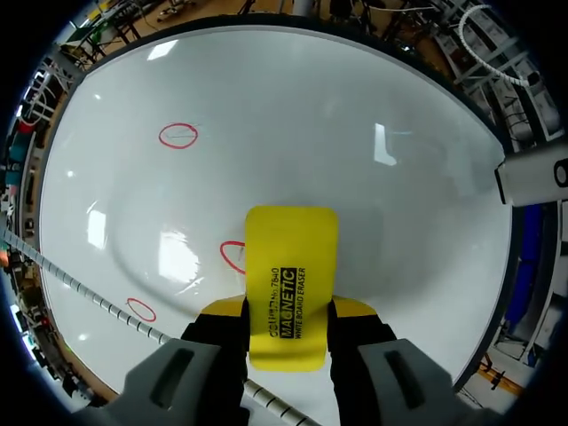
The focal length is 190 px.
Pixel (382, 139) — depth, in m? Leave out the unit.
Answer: 0.13
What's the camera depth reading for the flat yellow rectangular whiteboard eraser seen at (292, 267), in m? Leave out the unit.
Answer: 0.09
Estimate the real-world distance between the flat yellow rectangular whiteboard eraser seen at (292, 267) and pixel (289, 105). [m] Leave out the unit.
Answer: 0.12
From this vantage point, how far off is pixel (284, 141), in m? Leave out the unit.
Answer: 0.12
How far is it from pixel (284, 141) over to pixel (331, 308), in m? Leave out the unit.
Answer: 0.11
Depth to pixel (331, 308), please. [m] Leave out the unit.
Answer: 0.09
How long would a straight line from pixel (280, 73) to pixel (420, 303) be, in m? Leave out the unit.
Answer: 0.24
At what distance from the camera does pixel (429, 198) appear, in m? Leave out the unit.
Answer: 0.13
